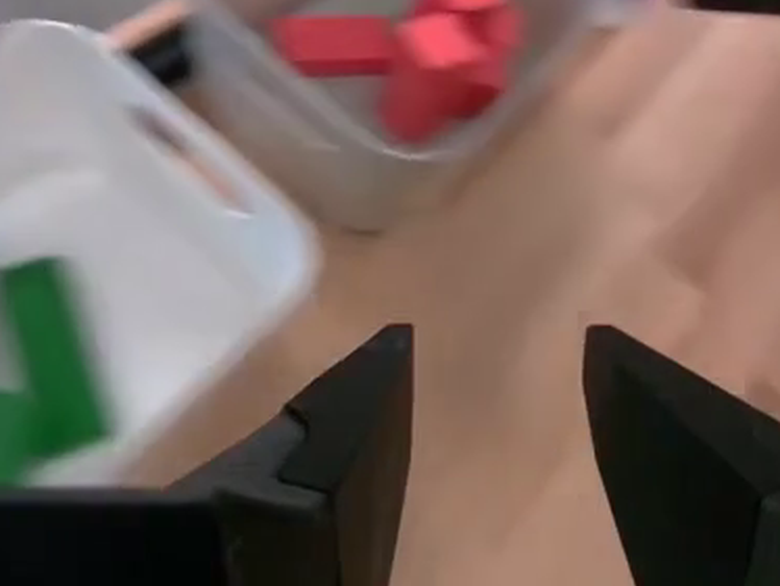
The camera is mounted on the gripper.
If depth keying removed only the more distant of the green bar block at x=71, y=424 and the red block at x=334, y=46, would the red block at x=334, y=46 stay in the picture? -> no
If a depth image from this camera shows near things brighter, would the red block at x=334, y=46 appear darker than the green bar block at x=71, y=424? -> yes
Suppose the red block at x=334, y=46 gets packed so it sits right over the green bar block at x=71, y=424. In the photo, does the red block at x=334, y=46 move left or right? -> left
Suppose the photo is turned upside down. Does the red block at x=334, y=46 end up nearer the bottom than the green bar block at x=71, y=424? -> yes
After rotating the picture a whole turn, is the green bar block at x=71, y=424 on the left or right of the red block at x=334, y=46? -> left
